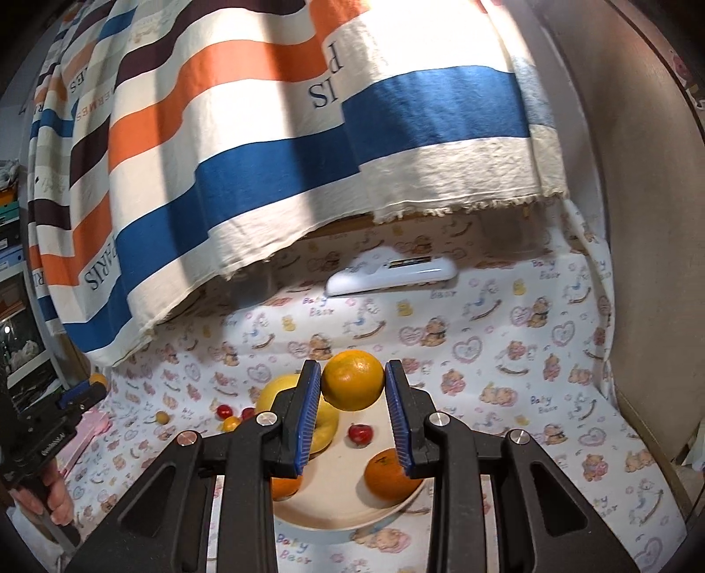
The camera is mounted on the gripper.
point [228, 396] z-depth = 0.361 m
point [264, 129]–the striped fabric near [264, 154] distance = 0.030 m
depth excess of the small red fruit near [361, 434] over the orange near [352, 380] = 0.135 m
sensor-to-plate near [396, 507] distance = 0.158 m
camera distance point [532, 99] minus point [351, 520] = -0.034 m
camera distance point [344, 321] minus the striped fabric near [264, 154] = 0.064 m
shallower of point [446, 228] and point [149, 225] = Point [149, 225]
